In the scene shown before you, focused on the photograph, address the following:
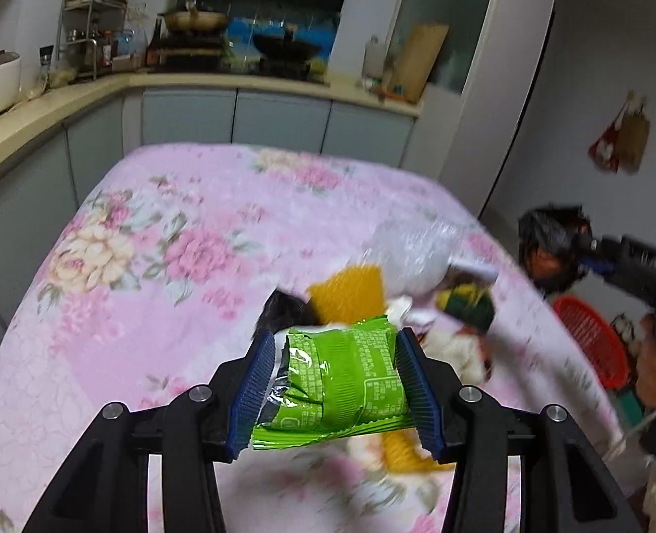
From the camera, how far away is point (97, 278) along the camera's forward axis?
0.238 m

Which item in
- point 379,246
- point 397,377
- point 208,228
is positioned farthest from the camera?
point 208,228

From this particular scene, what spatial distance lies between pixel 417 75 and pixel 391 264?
3.899 feet

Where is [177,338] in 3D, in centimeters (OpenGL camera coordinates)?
(-12.1, -5.8, -22.0)

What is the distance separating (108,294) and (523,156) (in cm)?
267.7

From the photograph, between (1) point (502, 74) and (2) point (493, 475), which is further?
(1) point (502, 74)

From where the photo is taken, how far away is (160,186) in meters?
0.372

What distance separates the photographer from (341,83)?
127.7 cm

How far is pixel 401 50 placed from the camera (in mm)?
1252

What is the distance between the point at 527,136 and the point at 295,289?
253.6cm

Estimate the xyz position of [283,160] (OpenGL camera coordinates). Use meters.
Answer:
(-0.080, 0.190, -0.521)

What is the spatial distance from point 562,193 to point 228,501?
8.046 ft

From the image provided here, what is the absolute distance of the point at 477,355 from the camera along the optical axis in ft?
0.523

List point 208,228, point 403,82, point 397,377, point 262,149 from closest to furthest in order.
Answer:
point 397,377 < point 208,228 < point 262,149 < point 403,82

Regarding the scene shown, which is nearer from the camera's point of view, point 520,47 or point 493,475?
point 493,475

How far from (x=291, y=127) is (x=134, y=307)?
1026 mm

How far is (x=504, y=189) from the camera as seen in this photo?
2.247m

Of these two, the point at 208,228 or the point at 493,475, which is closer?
the point at 493,475

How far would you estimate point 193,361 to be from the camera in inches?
8.19

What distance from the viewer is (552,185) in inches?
69.82

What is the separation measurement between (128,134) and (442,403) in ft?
4.149

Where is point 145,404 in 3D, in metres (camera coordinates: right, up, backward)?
(-0.126, -0.096, -0.168)

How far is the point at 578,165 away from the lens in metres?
1.520
